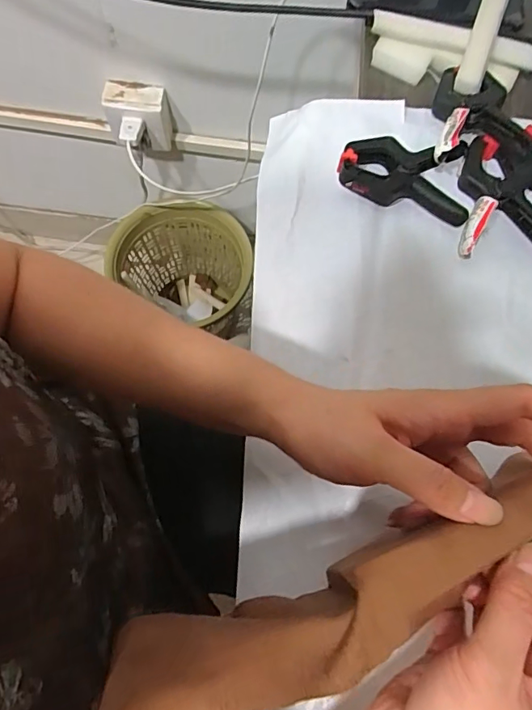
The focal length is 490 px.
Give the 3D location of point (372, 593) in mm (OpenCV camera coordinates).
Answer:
(43, 96, 197)

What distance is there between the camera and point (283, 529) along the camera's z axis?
0.359 m

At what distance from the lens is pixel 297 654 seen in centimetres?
19.1

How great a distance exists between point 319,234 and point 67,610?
318 mm

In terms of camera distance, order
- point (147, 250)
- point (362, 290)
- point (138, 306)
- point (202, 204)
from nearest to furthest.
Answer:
1. point (138, 306)
2. point (362, 290)
3. point (202, 204)
4. point (147, 250)

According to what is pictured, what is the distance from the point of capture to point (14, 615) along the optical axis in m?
0.196

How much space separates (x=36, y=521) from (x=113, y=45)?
26.00 inches

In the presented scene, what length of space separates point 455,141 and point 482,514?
0.295m

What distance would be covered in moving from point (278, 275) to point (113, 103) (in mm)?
471

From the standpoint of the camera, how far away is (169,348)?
0.288 m

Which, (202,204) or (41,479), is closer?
(41,479)

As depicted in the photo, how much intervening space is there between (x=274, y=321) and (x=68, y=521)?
0.228m

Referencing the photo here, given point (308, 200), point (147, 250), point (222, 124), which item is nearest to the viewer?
point (308, 200)

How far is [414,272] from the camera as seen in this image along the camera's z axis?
1.264ft

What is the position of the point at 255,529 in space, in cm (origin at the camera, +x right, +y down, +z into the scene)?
(-0.8, 13.3, 37.2)

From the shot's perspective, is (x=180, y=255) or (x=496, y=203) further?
(x=180, y=255)

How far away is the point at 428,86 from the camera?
0.446 metres

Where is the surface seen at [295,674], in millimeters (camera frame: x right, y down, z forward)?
(11, 121, 185)

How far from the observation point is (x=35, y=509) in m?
0.214

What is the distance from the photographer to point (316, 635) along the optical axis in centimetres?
19.6

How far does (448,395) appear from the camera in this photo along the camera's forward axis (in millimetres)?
237

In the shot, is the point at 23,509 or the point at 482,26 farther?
the point at 482,26

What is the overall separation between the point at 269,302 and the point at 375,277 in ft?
0.292
